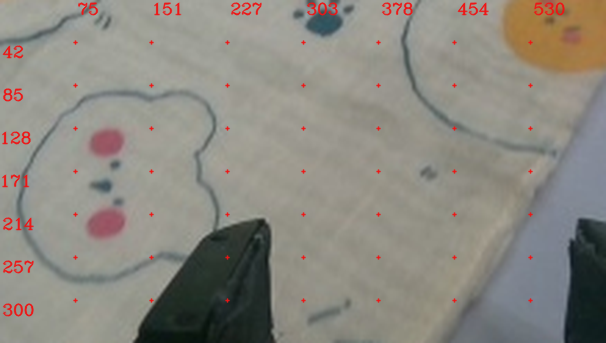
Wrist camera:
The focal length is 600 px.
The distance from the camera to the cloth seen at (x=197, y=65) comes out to 16.7 centimeters.
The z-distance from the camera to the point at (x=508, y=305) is 11.9 centimeters.
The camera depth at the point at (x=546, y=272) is 12.2 centimeters.
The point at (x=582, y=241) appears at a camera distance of 8.8 centimeters.
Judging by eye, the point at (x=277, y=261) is 13.0 centimeters from the camera.
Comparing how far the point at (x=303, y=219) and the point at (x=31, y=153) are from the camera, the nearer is the point at (x=303, y=219).
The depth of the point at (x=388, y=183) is 13.9 centimeters.
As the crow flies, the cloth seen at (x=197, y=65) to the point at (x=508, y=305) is 10.1 centimeters.
